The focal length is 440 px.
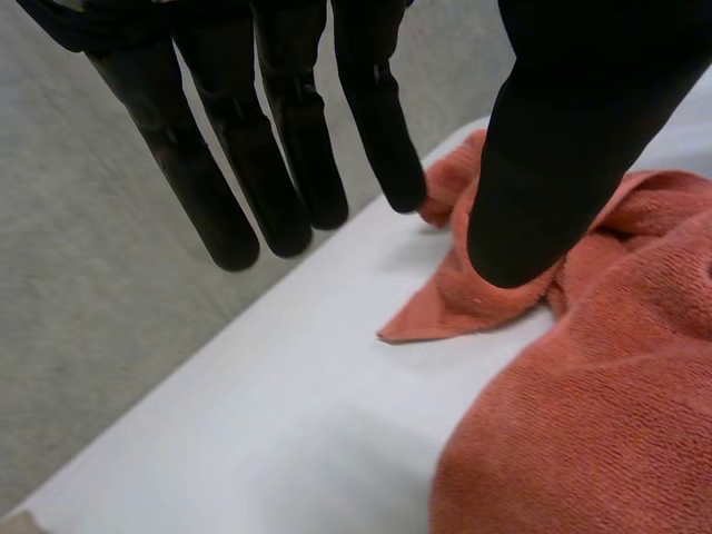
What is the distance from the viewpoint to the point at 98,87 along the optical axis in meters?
0.514

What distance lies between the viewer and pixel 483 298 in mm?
339
